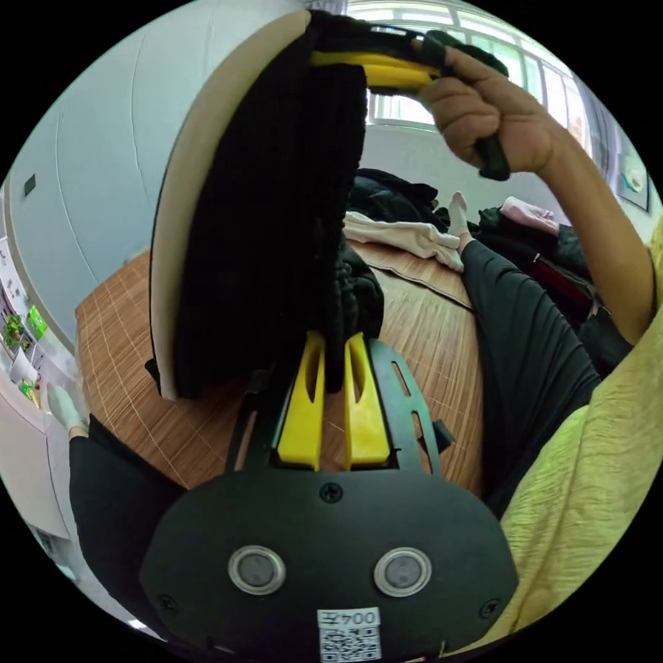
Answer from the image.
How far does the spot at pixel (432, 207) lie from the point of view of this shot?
approx. 77.4 centimeters
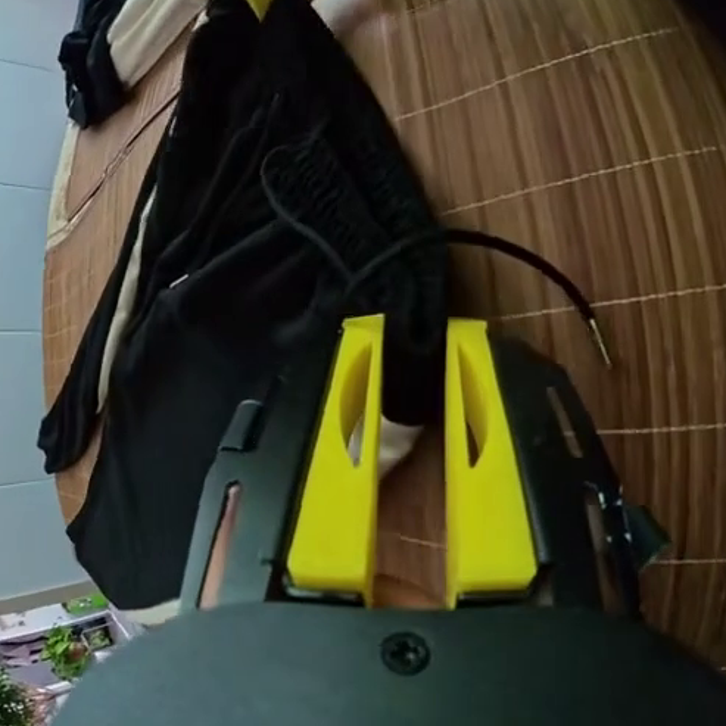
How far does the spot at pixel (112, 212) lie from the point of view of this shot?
approx. 52.9 centimeters
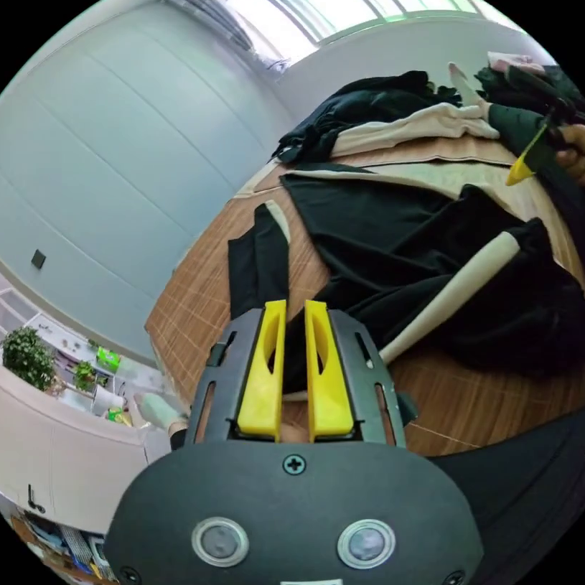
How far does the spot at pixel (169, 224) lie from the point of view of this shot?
approx. 121.5 centimeters
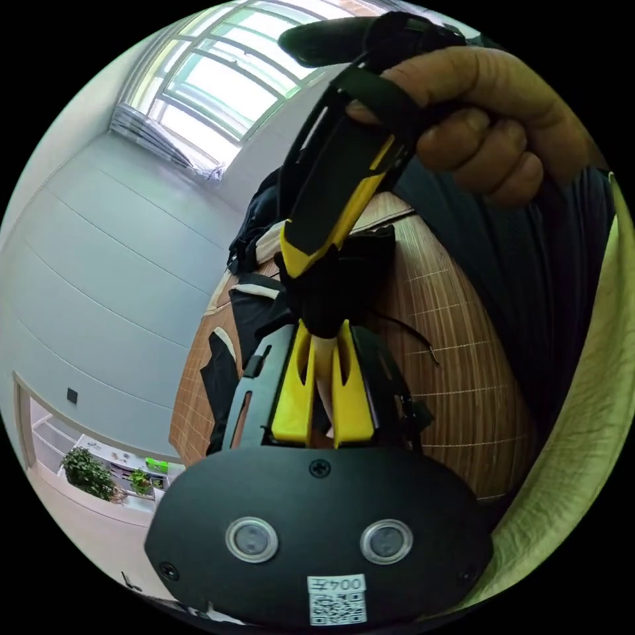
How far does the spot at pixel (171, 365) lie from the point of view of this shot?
approx. 119.8 centimeters
